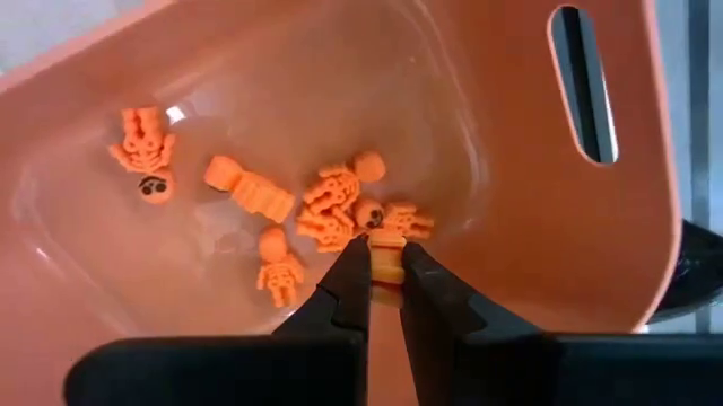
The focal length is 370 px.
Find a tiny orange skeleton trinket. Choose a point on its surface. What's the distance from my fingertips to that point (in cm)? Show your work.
Where the fingertips would meet: at (394, 264), depth ≈ 10.9 cm
Tiny orange skeleton trinket: at (282, 270), depth ≈ 15.5 cm
Forward = object depth - fingertip depth = 15.5 - 10.9 = 4.6 cm
Right of the fingertips ≈ -4.2 cm
Down from the fingertips ≈ 1.0 cm
Distance = √(forward² + right² + down²) = √(4.6² + (-4.2)² + 1.0²) = 6.3 cm
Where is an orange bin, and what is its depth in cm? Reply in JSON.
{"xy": [302, 82], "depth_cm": 14.1}
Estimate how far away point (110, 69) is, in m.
0.103
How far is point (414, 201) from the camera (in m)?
0.164
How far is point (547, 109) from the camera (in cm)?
11.7
